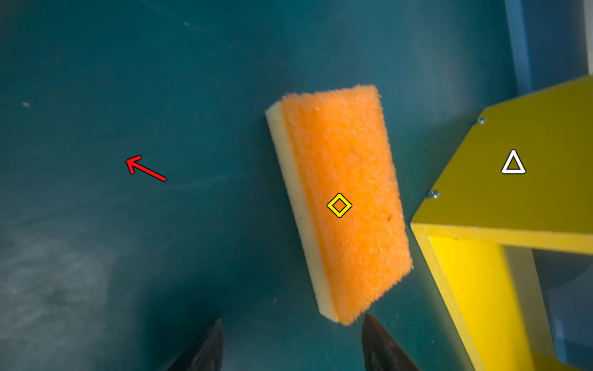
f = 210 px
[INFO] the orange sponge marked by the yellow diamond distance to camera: 11.3 centimetres
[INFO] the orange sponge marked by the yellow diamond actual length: 11.7 centimetres
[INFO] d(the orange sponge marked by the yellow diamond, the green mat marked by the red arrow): 9.8 centimetres
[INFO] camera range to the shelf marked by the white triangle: 16.3 centimetres
